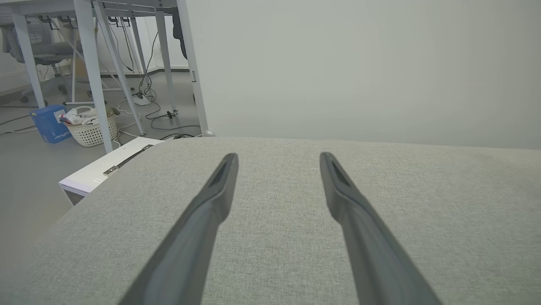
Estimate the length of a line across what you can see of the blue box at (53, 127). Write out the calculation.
Physical span ~ 23.2 cm
Edges: (46, 106), (58, 142)
Span in the image = sqrt((58 - 46)**2 + (142 - 106)**2) = 38 px
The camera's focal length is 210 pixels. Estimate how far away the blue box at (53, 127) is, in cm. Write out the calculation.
Depth = focal length * physical span / span in the image = 210 * 23.2 / 38 = 128.2 cm
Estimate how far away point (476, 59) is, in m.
0.508
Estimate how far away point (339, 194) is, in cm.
7.9
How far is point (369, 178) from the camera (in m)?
0.323
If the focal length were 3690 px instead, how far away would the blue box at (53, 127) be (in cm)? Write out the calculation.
Depth = focal length * physical span / span in the image = 3690 * 23.2 / 38 = 2252.8 cm
